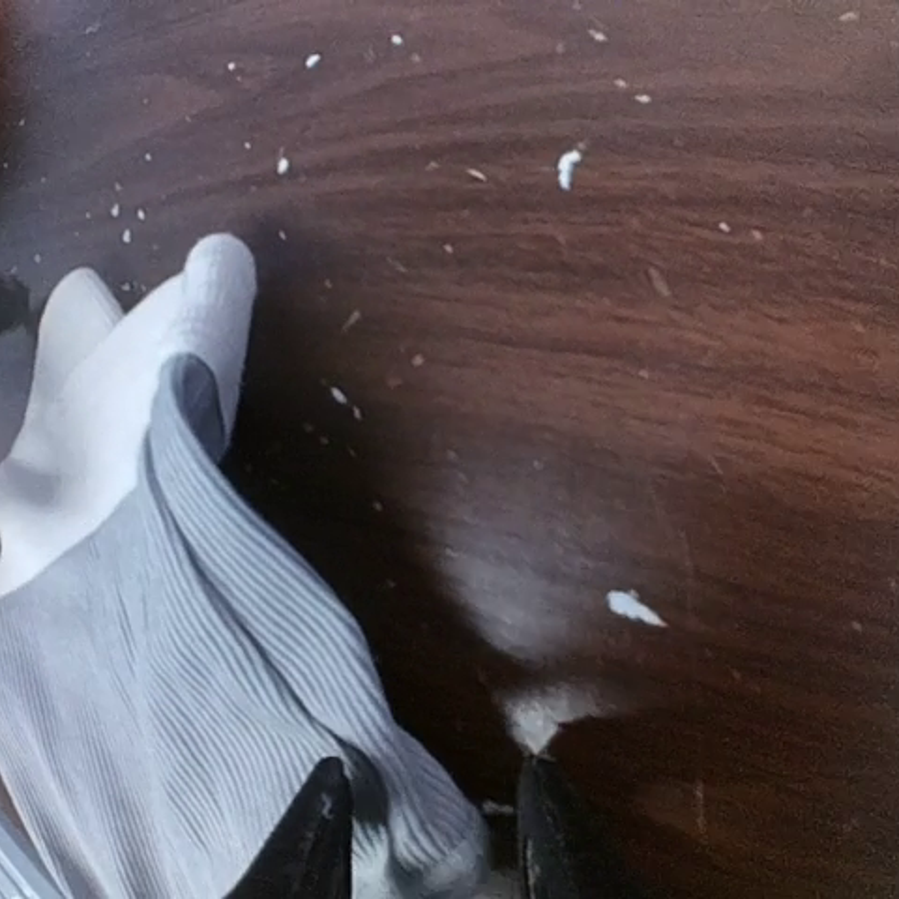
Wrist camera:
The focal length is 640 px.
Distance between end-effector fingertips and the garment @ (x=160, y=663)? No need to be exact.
6 cm away.
